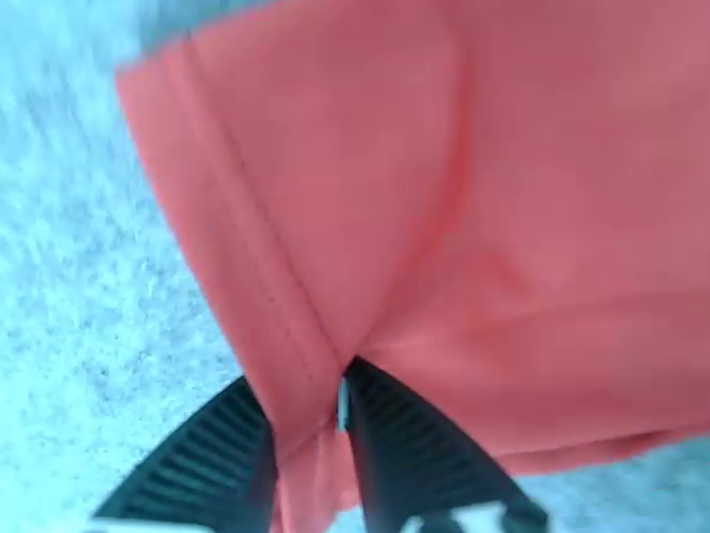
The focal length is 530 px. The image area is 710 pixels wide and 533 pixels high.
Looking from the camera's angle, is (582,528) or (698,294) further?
(582,528)

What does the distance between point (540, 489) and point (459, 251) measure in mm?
103

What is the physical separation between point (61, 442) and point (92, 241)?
0.076 metres

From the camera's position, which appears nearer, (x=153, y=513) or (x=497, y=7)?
(x=153, y=513)

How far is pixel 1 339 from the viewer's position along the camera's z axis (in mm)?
164

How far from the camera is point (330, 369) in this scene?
131mm

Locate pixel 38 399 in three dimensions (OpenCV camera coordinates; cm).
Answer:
(-10.3, 4.3, 17.3)

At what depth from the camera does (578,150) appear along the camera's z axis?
135 millimetres

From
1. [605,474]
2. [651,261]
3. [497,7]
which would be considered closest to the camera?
[497,7]

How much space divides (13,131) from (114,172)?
0.027 m

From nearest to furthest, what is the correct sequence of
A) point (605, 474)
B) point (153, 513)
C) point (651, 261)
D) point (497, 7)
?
point (153, 513)
point (497, 7)
point (651, 261)
point (605, 474)

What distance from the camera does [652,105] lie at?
0.132 m

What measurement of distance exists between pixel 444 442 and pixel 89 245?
0.115 meters

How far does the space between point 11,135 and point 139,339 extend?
0.067 meters

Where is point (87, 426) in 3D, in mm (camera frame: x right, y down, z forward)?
(-89, 53, 177)

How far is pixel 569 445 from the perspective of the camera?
0.164 meters

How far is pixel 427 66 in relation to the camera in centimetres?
12.4

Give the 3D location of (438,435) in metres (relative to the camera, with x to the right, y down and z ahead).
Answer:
(0.015, 0.031, 0.097)

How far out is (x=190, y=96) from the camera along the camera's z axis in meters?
0.121

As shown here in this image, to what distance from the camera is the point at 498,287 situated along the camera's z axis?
0.147 m

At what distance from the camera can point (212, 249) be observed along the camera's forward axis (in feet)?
0.424

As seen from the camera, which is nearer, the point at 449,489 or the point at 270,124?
the point at 449,489

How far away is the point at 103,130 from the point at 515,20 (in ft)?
0.348
